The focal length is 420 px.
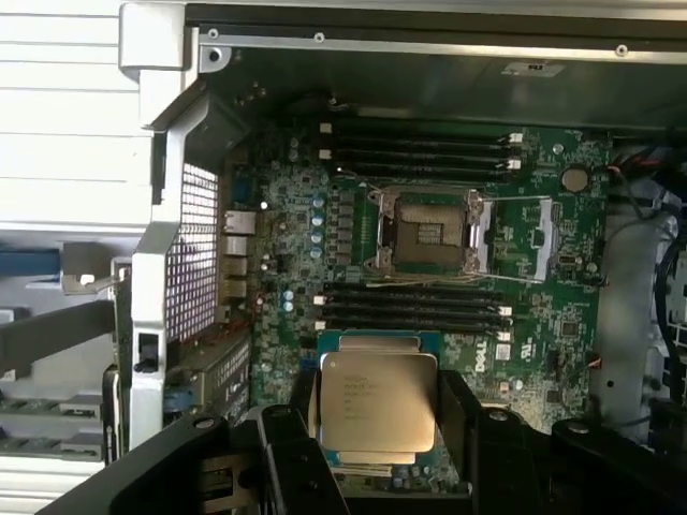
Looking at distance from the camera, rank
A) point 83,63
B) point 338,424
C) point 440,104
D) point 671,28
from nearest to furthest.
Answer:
point 338,424 < point 671,28 < point 440,104 < point 83,63

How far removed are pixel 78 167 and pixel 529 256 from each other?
0.403m

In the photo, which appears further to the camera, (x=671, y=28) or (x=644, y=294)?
(x=644, y=294)

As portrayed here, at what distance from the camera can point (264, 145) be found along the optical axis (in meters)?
0.351

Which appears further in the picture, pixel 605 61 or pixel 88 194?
pixel 88 194

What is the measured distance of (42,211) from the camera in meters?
0.383

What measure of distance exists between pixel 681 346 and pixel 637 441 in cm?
10.1

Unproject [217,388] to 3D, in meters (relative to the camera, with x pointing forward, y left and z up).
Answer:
(0.279, 0.083, -0.084)

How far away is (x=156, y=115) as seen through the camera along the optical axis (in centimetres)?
20.5

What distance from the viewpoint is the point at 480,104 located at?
30.0 centimetres

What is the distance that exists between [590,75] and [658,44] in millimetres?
30

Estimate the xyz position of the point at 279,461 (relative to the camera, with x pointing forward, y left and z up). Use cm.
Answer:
(8.0, 1.2, -3.8)

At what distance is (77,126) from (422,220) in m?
0.317

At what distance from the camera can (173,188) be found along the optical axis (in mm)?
218

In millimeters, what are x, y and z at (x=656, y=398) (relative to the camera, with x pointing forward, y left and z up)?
(354, -266, -116)

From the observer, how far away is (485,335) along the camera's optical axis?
0.354 m

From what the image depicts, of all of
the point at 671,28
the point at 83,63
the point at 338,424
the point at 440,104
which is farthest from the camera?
the point at 83,63

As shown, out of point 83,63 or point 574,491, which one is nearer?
point 574,491

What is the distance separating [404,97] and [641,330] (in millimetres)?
282

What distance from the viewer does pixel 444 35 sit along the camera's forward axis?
0.194 meters

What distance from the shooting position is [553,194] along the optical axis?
34.5 cm

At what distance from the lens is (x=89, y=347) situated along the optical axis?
38.0 cm

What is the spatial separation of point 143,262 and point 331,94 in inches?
6.95
